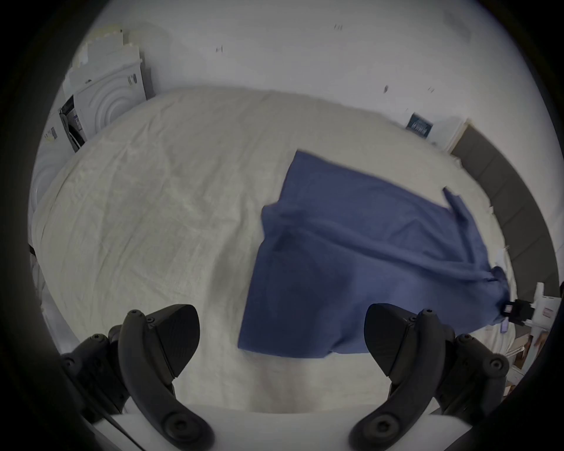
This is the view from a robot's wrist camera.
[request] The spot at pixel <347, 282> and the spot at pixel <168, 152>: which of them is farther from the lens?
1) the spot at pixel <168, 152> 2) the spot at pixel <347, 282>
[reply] 1
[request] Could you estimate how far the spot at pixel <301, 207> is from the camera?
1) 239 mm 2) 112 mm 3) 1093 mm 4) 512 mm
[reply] 1
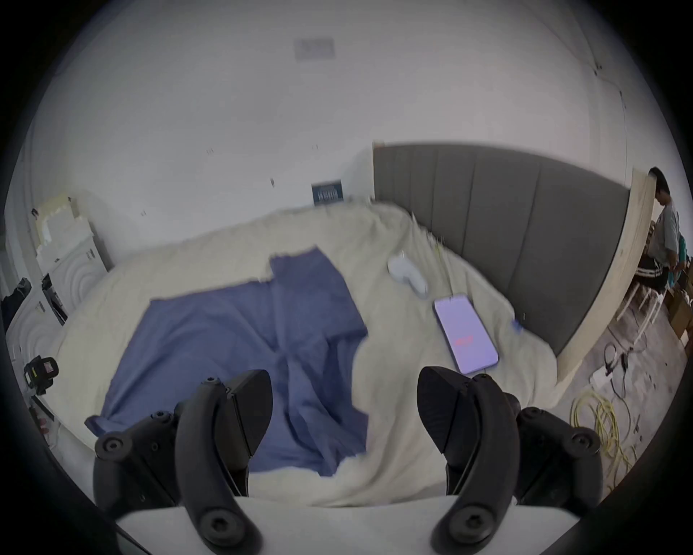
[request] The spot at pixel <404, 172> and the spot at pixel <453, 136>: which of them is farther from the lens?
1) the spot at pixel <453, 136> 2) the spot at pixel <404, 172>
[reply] 1
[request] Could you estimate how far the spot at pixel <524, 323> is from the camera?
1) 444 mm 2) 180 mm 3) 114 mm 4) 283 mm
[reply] 4
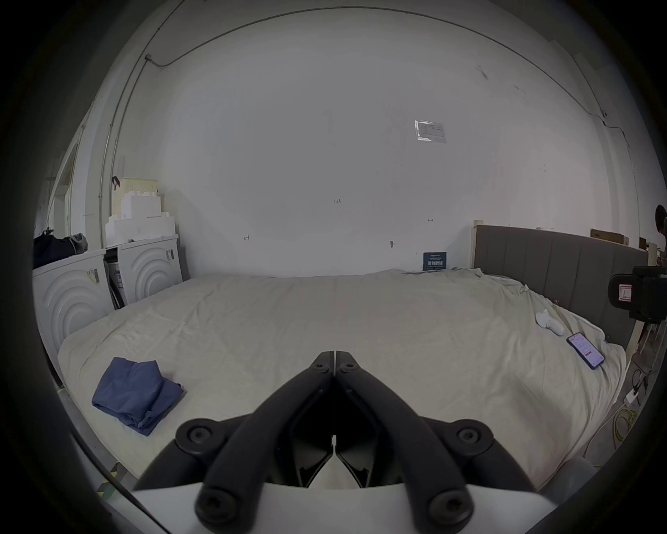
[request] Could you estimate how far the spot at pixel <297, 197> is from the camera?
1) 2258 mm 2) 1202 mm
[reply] 2
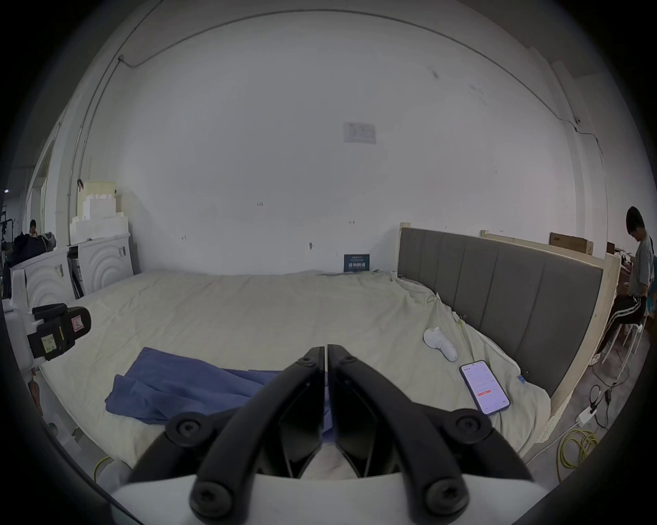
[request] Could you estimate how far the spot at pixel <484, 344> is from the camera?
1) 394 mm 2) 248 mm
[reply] 1
